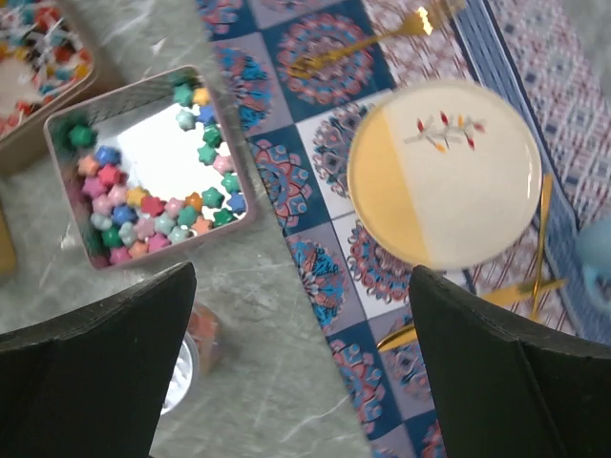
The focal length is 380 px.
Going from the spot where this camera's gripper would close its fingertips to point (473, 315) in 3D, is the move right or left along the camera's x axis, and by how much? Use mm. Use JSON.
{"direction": "right", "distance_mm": 45}

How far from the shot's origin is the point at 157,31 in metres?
0.43

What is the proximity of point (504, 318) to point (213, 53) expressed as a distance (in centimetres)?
43.7

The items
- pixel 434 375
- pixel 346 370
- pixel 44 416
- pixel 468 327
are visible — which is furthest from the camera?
pixel 346 370

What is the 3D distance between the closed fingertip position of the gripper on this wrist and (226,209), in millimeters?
273

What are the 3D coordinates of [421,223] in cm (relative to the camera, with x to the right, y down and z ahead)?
(11.7, -0.4, 40.6)

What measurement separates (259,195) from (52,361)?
356 millimetres

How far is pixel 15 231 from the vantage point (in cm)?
42.5

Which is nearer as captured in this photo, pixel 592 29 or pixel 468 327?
pixel 468 327

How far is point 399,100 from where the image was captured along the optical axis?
0.41 meters

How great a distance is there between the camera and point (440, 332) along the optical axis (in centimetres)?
10.9

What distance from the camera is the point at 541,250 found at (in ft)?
1.34

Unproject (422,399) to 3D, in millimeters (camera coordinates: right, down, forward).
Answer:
(119, 187, 405)

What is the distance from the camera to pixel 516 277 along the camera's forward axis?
40.7 cm

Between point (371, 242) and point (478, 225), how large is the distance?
0.378 ft

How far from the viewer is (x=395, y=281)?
16.21 inches

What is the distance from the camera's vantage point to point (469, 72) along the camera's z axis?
421 millimetres

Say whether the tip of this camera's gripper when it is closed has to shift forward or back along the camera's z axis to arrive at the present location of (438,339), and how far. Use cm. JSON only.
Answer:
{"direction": "back", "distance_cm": 3.8}

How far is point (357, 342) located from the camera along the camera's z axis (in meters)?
0.41

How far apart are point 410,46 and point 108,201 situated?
377 mm

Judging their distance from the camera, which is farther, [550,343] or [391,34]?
[391,34]

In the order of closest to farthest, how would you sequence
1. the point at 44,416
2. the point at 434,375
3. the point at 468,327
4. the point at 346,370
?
the point at 44,416 → the point at 468,327 → the point at 434,375 → the point at 346,370

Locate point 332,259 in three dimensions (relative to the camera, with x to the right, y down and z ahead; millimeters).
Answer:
(22, 35, 414)

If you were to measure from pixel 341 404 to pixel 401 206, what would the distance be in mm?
225

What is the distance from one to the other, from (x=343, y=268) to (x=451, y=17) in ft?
1.02

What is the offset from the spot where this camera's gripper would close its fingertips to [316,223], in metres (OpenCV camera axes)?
(0.009, -0.022, 0.266)
